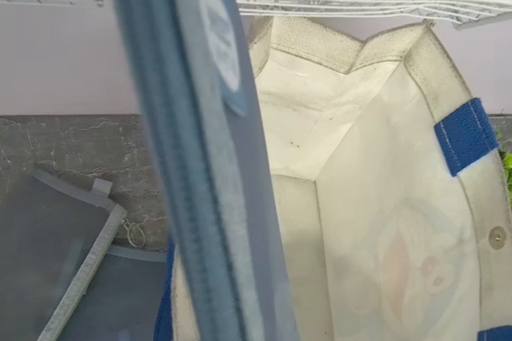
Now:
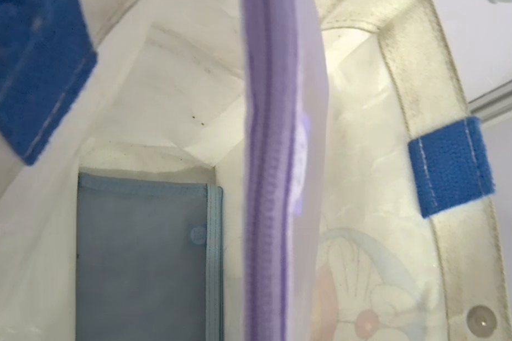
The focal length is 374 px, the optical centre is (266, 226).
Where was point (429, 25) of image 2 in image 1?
[434, 46]
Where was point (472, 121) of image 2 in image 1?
[473, 101]
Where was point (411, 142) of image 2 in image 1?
[435, 126]
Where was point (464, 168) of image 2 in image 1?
[474, 134]
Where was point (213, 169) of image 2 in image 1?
[314, 182]
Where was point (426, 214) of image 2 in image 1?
[454, 173]
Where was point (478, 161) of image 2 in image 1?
[483, 127]
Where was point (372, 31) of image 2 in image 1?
[398, 60]
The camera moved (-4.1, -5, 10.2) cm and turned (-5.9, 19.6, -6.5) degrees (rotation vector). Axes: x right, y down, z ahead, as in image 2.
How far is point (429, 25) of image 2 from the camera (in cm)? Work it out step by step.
In image 1: (434, 46)
Lens distortion: small, but non-square pixels can throw off triangulation
Estimated depth ≈ 18.0 cm
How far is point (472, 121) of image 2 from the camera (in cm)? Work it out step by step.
In image 1: (473, 101)
Lens distortion: small, but non-square pixels can throw off triangulation
Estimated depth ≈ 18.0 cm
